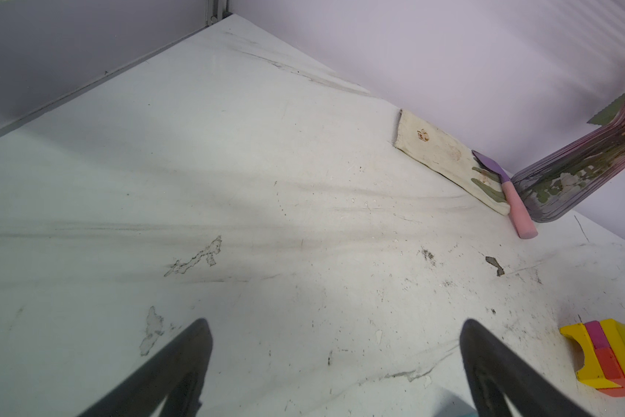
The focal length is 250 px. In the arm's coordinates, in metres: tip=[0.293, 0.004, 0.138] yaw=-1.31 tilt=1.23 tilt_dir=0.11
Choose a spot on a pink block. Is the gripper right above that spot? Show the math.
Pink block: at (599, 339)
Where the gripper would land: (268, 384)
Gap right in the image ≈ 0.374 m
Gap up in the image ≈ 0.048 m
Image right, in the arm's axes = (cos(yaw), sin(yaw)) = (cos(-1.31), sin(-1.31)) = (0.258, -0.966)
Image up, in the arm's axes = (-sin(yaw), cos(yaw)) = (0.966, 0.258)
Move = gap right · image right + gap up · image up = 0.374 · (0.258, -0.966) + 0.048 · (0.966, 0.258) = (0.143, -0.349) m
Target = tip + move = (0.293, 0.004) + (0.143, -0.349) = (0.436, -0.345) m
Distance to move = √(0.143² + (-0.349)²) = 0.377 m
Lined up (within 0.02 m)? 0.377 ≥ 0.02, so no
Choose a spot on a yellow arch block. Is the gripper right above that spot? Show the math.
Yellow arch block: at (591, 376)
Where the gripper would land: (268, 384)
Gap right in the image ≈ 0.367 m
Gap up in the image ≈ 0.017 m
Image right, in the arm's axes = (cos(yaw), sin(yaw)) = (cos(-1.31), sin(-1.31)) = (0.258, -0.966)
Image up, in the arm's axes = (-sin(yaw), cos(yaw)) = (0.966, 0.258)
Move = gap right · image right + gap up · image up = 0.367 · (0.258, -0.966) + 0.017 · (0.966, 0.258) = (0.111, -0.350) m
Target = tip + move = (0.293, 0.004) + (0.111, -0.350) = (0.404, -0.346) m
Distance to move = √(0.111² + (-0.350)²) = 0.367 m
Lined up (within 0.02 m)? 0.367 ≥ 0.02, so no
